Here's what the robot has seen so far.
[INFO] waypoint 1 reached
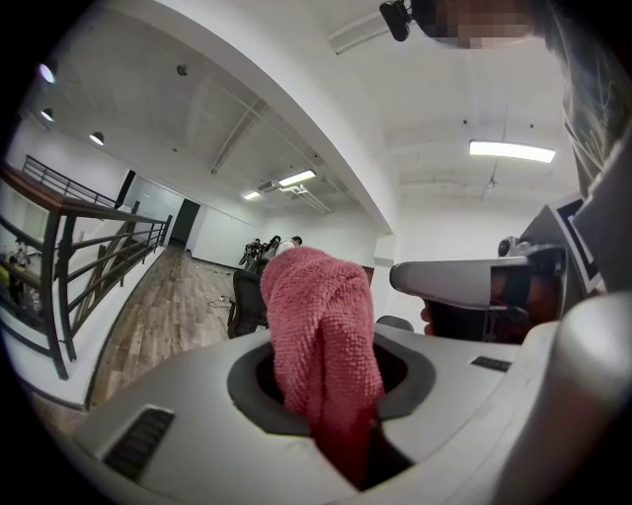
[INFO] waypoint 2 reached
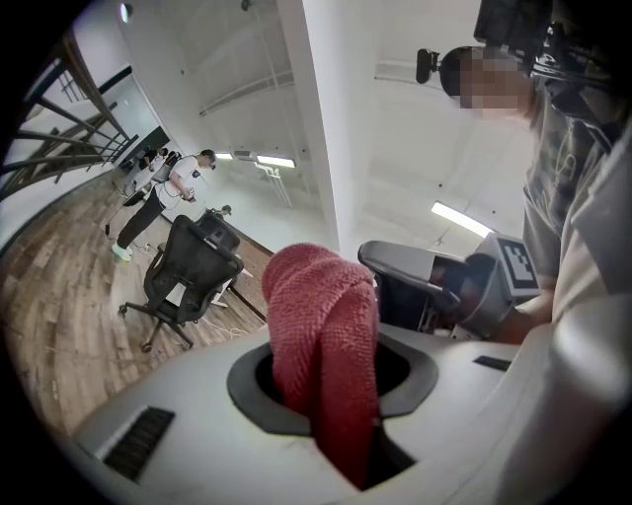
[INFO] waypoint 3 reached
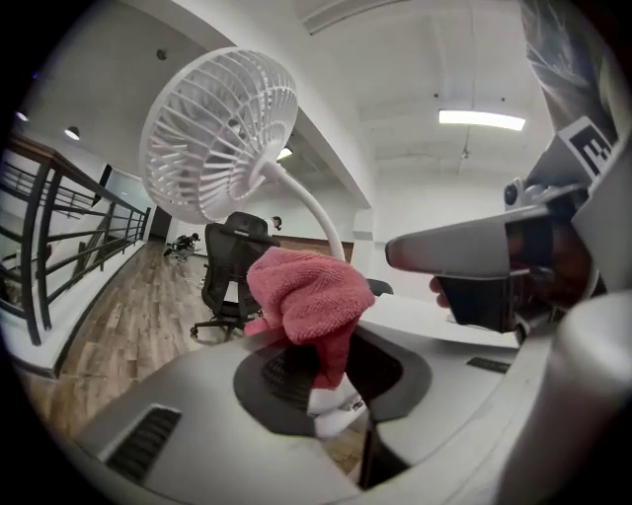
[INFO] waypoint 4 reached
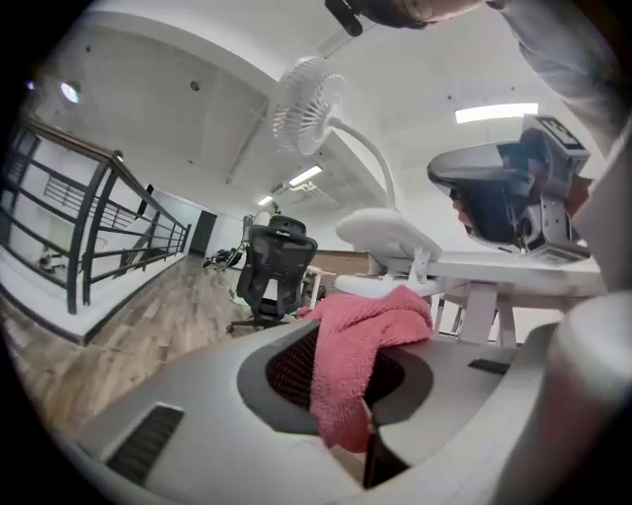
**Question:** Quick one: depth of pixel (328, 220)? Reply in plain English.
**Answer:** 4.54 m or so.

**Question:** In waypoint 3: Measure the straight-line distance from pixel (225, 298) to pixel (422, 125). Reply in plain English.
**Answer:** Somewhere around 3.29 m.

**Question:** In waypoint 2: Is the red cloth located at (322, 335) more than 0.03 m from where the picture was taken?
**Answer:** Yes.

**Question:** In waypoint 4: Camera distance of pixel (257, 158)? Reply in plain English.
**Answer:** About 3.71 m from the camera.

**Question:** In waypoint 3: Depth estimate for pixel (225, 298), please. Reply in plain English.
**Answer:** It's about 0.86 m away.

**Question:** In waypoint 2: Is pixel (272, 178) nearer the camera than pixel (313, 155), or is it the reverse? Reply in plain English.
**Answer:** Closer: pixel (313, 155)

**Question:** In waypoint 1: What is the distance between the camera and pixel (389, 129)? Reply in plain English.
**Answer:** It's about 1.83 m away.

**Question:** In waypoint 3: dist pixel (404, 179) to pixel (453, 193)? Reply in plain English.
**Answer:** Estimated: 1.01 m.

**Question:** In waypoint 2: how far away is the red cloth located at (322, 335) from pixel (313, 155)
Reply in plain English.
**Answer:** Looks like 1.58 m.

